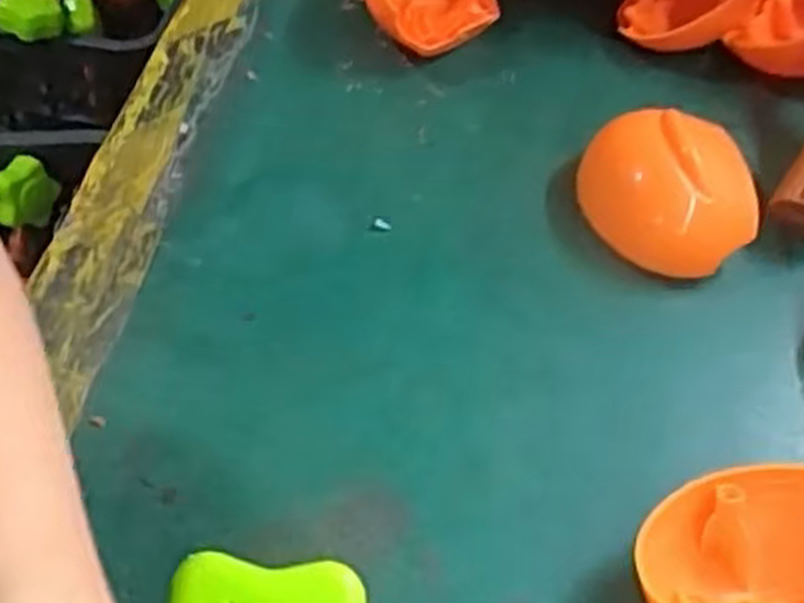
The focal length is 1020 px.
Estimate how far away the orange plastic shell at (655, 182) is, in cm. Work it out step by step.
Opposite edges: (574, 193), (757, 194)
Physical span ~ 8.3 cm
Span in pixels = sqrt((757 - 574)**2 + (194 - 193)**2) = 183 px
Depth = focal length * physical span / span in pixels = 1020 * 8.3 / 183 = 46.3 cm
